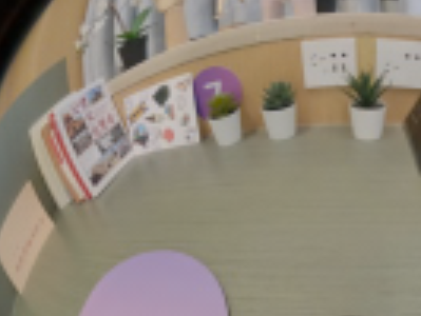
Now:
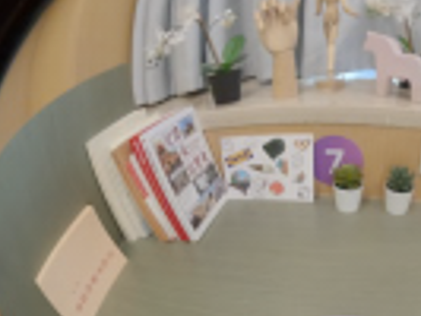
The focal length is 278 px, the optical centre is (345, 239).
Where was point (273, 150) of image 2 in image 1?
[161, 97]
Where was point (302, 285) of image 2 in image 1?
[145, 222]
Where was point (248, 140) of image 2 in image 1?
[142, 94]
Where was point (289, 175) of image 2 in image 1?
[176, 119]
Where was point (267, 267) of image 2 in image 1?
[129, 208]
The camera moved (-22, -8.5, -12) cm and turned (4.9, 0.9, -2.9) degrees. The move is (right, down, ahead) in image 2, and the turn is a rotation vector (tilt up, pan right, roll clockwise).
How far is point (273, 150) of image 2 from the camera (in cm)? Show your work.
Match in image 1: (161, 97)
Lens distortion: too large to triangulate
Depth by eye ≈ 55.6 cm
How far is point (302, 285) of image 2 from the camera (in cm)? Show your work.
Match in image 1: (145, 222)
Lens distortion: too large to triangulate
Depth by eye ≈ 43.5 cm
